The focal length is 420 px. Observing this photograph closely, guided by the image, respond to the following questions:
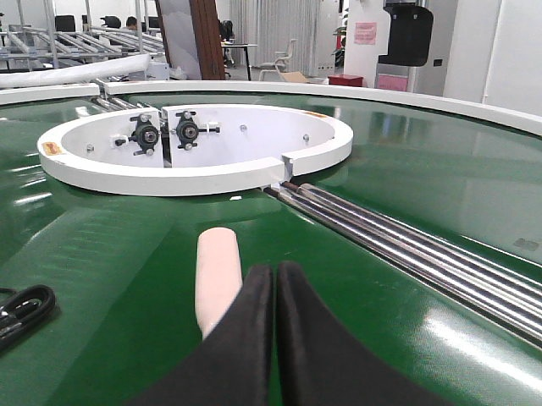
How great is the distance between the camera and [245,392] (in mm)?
61

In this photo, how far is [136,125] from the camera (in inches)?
41.70

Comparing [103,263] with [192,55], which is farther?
[192,55]

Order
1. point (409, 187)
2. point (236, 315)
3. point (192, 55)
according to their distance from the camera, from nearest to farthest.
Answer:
point (236, 315) → point (409, 187) → point (192, 55)

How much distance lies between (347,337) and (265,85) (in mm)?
1714

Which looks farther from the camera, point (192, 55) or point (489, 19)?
point (489, 19)

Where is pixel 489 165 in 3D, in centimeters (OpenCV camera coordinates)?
(43.5, -4.5, 84.2)

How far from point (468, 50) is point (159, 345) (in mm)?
3638

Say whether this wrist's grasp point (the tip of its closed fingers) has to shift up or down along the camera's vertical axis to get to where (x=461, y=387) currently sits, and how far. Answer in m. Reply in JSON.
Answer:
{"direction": "down", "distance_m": 0.120}

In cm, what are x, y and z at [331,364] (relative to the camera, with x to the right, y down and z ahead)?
(1.0, 2.9, 6.9)

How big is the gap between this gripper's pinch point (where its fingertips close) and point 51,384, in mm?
279

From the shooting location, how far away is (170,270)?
46.0 cm

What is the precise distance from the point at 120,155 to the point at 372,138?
617mm

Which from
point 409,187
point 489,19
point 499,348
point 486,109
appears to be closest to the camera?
point 499,348

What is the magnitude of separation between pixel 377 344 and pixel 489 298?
144 millimetres

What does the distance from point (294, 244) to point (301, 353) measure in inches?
17.58

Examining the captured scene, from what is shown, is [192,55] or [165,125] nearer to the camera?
[165,125]

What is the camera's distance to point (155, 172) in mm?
637

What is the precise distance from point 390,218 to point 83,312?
1.338 ft

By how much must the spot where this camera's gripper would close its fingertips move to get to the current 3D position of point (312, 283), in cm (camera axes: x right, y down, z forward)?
(4.3, 7.1, 32.0)

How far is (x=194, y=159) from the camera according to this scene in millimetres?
1179

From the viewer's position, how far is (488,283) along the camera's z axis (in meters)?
0.445

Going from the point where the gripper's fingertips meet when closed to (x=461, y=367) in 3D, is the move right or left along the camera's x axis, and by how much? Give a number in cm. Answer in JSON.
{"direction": "right", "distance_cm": 15.0}

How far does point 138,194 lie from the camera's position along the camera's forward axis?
640 mm

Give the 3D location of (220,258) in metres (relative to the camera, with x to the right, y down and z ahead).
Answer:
(-0.045, 0.064, 0.379)

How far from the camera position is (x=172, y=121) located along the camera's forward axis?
1.122m

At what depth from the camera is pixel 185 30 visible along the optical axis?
82.80 inches
